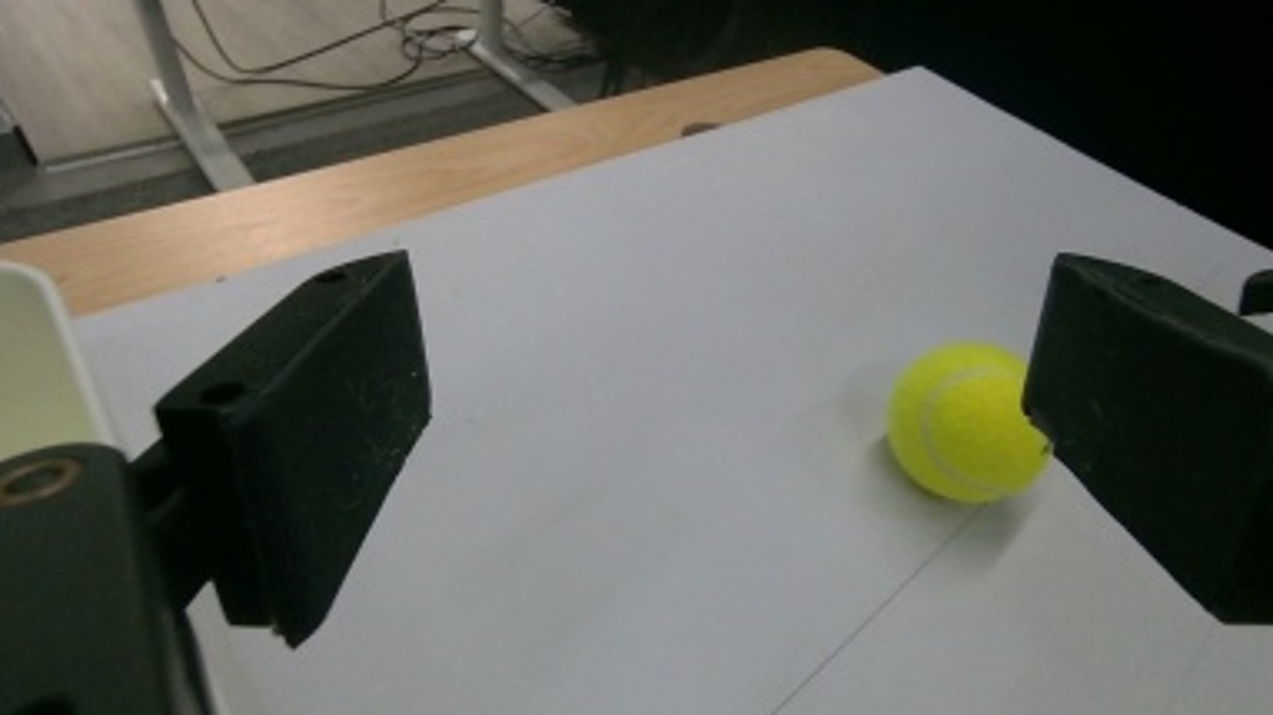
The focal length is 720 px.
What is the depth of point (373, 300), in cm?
8.5
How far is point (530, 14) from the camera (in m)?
2.359
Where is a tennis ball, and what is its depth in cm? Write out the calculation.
Pixel: (968, 443)
Opposite edges: (940, 347), (985, 500)
Size in the image = √((985 − 940)² + (500 − 347)²) = 159 px
True size ≈ 6.3 cm
Depth = focal length × true size ÷ size in the image = 720 × 6.3 ÷ 159 = 28.5 cm
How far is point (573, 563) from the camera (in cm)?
26.3
